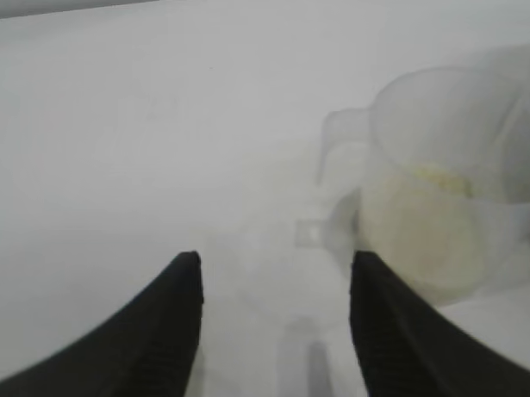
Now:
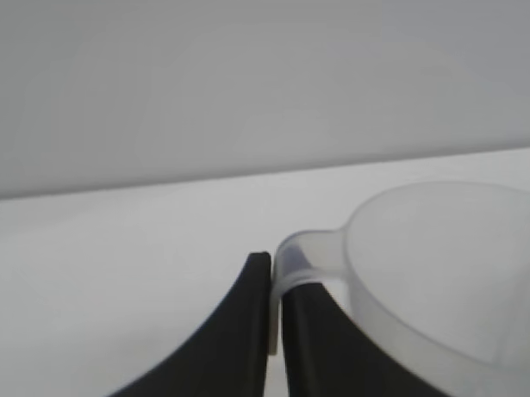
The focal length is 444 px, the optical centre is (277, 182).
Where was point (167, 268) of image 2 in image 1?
[179, 56]
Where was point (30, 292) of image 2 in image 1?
[56, 75]
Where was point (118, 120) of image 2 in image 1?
out of view
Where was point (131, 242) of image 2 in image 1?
[140, 38]
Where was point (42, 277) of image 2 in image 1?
[64, 65]
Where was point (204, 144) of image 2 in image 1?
out of view
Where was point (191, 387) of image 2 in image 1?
on the gripper
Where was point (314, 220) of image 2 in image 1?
[310, 18]
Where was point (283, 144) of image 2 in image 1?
out of view
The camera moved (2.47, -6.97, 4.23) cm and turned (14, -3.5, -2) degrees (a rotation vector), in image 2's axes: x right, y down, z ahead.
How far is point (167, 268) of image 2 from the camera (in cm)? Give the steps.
Same point in image 1: (179, 56)
Lens distortion: small
With the camera's turn undone = (179, 56) rotated by (-14, 3.5, 2) degrees = (213, 166)
Disparity in y = 166 - 268 = -102 px
Pixels from centre = 166 - 182 = -16 px
Depth = (focal length × move down - pixels from centre × move ahead) / disparity = (444 × (-6.97) - (-16) × 4.23) / (-102) = (-3094.68 - (-67.68)) / (-102) = -3027 / (-102) = 29.7 cm
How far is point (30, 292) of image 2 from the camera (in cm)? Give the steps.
Same point in image 1: (56, 75)
Lens distortion: small
With the camera's turn undone = (56, 75) rotated by (-14, 3.5, 2) degrees = (97, 180)
Disparity in y = 180 - 292 = -112 px
Pixels from centre = 180 - 182 = -2 px
Depth = (focal length × move down - pixels from centre × move ahead) / disparity = (444 × (-6.97) - (-2) × 4.23) / (-112) = (-3094.68 - (-8.46)) / (-112) = -3086.22 / (-112) = 27.6 cm
